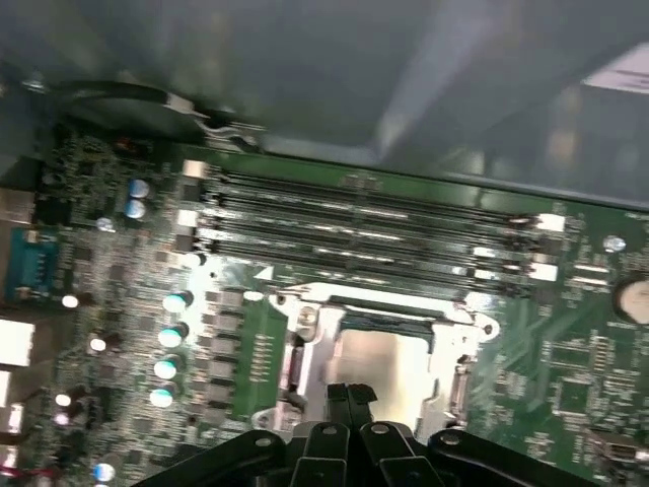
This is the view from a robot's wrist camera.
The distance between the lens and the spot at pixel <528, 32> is 66 mm.
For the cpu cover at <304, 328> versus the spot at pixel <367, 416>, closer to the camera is the spot at pixel <367, 416>.
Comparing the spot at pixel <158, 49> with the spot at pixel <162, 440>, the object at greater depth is the spot at pixel <162, 440>.
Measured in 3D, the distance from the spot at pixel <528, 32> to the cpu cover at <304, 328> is 137 mm.
